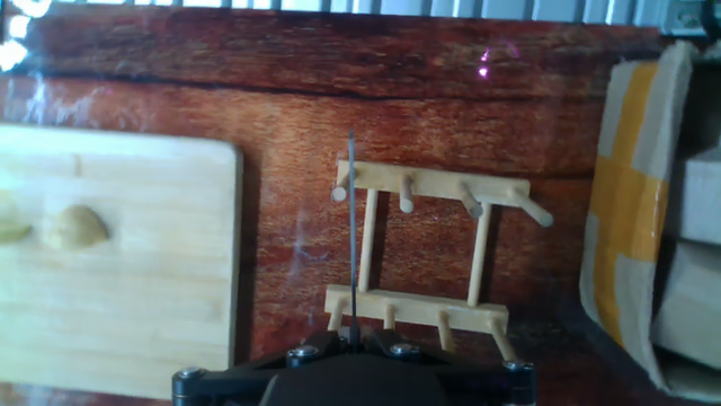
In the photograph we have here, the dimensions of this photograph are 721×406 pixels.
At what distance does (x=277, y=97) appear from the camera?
421 millimetres

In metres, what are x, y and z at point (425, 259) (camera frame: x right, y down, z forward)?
(0.053, 0.053, 0.441)

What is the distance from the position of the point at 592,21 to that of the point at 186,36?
0.324 meters

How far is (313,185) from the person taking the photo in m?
0.433

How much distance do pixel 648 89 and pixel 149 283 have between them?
1.335ft

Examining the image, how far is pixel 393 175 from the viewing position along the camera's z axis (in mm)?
415

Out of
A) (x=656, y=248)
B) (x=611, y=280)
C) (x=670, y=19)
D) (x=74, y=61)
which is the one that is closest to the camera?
(x=656, y=248)

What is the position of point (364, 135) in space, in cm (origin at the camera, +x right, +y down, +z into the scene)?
(0.0, -5.2, 42.4)

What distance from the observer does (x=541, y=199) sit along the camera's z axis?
16.81 inches

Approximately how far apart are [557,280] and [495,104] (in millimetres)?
160

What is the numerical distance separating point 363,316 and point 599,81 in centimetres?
27.6

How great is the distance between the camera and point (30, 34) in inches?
16.55

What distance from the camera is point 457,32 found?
1.334 feet

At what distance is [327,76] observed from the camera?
1.366ft

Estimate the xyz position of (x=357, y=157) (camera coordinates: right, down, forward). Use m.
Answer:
(-0.005, -0.034, 0.428)

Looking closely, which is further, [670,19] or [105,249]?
[105,249]

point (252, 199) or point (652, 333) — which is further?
point (252, 199)

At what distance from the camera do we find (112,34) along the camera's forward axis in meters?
0.418

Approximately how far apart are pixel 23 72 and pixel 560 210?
46.4 centimetres

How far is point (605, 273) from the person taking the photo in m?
0.365

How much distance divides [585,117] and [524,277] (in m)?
0.142

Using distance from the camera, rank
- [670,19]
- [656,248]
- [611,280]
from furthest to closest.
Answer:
[670,19] > [611,280] > [656,248]

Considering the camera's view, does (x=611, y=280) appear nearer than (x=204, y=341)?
Yes
